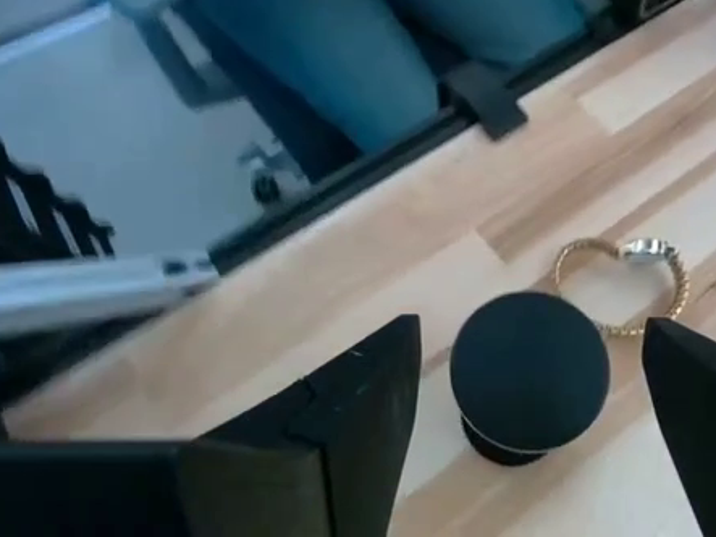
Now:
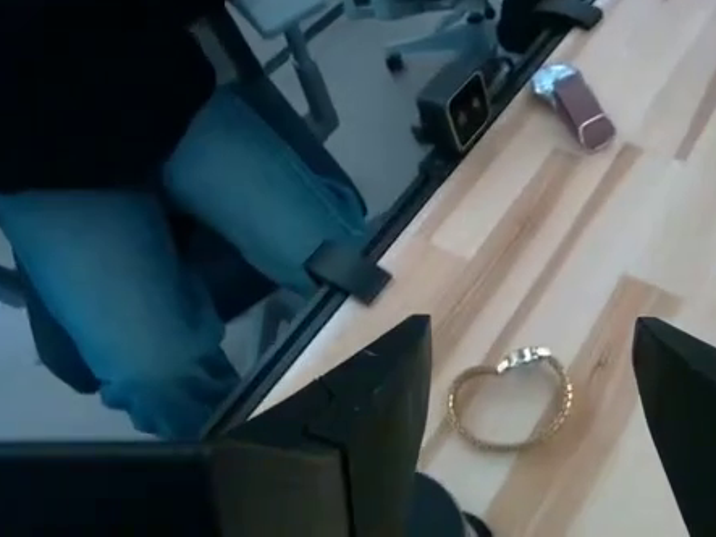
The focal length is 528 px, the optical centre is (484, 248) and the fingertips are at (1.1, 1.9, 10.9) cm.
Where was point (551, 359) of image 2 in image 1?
[674, 261]
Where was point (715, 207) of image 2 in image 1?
out of view
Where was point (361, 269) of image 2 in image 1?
[498, 100]
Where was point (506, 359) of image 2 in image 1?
[632, 243]
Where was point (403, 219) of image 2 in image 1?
[554, 67]
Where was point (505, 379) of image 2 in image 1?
[617, 263]
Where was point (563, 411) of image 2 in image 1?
[670, 314]
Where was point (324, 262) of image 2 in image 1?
[461, 79]
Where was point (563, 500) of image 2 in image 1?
[636, 395]
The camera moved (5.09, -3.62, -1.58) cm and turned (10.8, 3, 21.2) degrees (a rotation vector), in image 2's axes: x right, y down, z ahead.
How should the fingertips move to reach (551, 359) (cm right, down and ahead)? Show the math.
In image 1: (674, 261)
Lens distortion: small
With the camera's turn undone = (674, 261) rotated by (-10.8, -3, -21.2) degrees = (656, 294)
Shift in x = 656 - 551 = 105 px
Pixels from centre = 656 - 484 = 172 px
Depth = (focal length × move right - pixels from centre × move ahead) / shift = (528 × 5.09 - 172 × (-1.58)) / 105 = (2687.52 - (-271.76)) / 105 = 2959.28 / 105 = 28.2 cm
Right of the camera = (x - centre x) × depth / focal length = (551 - 484) × 28.2 / 528 = 3.6 cm
Down from the camera = (y - centre y) × depth / focal length = (359 - 248) × 28.2 / 528 = 5.9 cm
Offset = (right, down, depth) - fingertips = (3.6, 5.9, 28.2) - (1.1, 1.9, 10.9) = (2.5, 4.0, 17.3) cm
If I closed now, would that point be between the fingertips? no
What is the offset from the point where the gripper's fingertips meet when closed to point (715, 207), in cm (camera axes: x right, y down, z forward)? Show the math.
In image 1: out of view, so can't triangulate
Estimated depth ≈ 33.4 cm
Right of the camera = (x - centre x) × depth / focal length = (715 - 484) × 33.4 / 528 = 14.6 cm
Down from the camera = (y - centre y) × depth / focal length = (207 - 248) × 33.4 / 528 = -2.6 cm
Offset = (right, down, depth) - fingertips = (14.6, -2.6, 33.4) - (1.1, 1.9, 10.9) = (13.5, -4.5, 22.5) cm
If I closed now, would that point be between the fingertips? no
